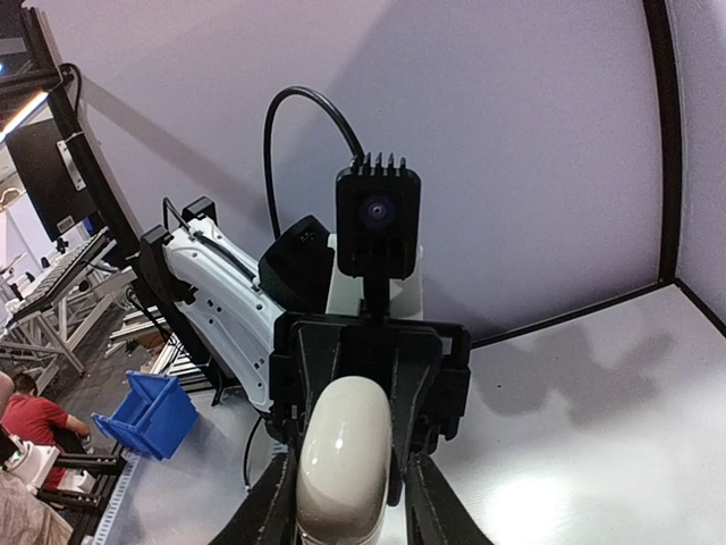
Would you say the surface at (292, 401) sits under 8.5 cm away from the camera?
No.
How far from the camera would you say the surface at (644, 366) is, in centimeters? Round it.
49
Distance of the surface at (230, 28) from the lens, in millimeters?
483
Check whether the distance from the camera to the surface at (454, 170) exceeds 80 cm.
No.
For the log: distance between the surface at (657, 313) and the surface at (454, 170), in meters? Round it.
0.47
